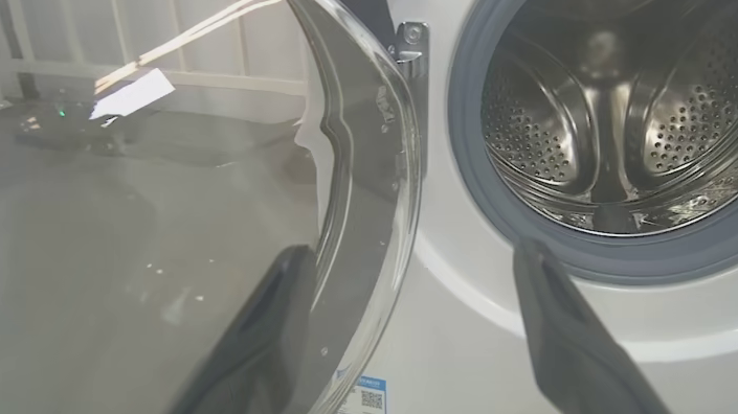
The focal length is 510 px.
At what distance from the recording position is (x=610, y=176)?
78.0cm

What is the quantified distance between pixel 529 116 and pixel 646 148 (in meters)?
0.187

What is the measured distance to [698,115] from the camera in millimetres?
708

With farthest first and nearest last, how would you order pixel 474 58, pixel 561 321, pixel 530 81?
pixel 530 81 → pixel 474 58 → pixel 561 321

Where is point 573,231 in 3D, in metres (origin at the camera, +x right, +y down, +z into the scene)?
(0.208, 0.026, 0.504)

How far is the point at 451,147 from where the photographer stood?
47.9 centimetres

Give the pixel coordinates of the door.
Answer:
(51, 177)

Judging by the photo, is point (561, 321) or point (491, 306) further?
point (491, 306)

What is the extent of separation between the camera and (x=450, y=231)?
0.515 m

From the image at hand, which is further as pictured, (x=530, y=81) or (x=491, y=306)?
(x=530, y=81)

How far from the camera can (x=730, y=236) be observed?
16.98 inches

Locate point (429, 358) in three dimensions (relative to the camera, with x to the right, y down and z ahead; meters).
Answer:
(0.069, 0.170, 0.571)

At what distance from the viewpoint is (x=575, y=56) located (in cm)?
72.6

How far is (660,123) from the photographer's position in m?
0.727

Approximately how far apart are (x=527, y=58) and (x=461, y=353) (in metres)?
0.455

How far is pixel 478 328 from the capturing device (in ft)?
1.748

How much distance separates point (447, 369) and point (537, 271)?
1.685 ft

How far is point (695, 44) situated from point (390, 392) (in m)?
0.629
